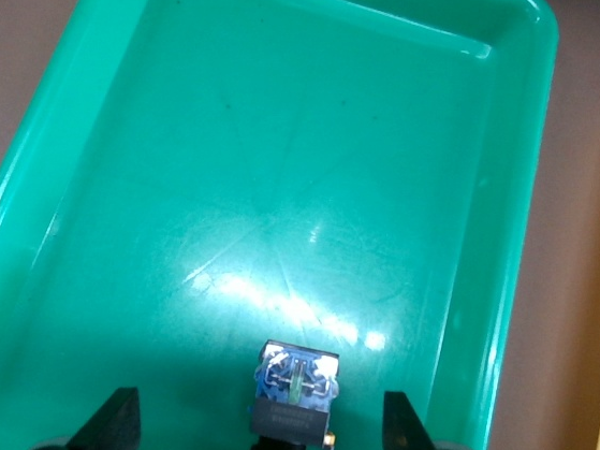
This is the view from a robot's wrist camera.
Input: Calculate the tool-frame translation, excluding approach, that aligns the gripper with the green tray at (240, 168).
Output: left 17 millimeters, then up 97 millimeters
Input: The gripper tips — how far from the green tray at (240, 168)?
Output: 125 millimeters
